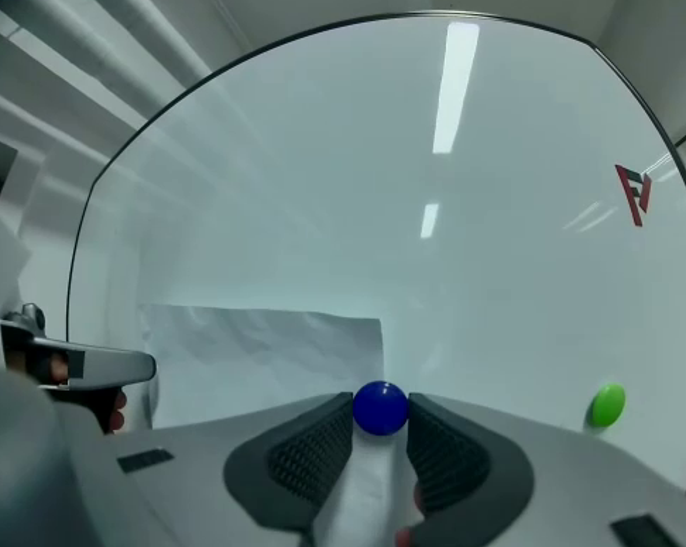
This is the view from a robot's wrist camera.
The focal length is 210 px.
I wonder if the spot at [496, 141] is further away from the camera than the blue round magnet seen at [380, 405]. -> yes
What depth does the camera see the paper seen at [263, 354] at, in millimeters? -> about 132 mm
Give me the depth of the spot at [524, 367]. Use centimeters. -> about 8.4 cm
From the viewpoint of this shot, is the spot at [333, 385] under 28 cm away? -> yes
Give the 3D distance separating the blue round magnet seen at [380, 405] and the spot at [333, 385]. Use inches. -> about 1.3 in
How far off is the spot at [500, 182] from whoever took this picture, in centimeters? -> about 10.8 cm
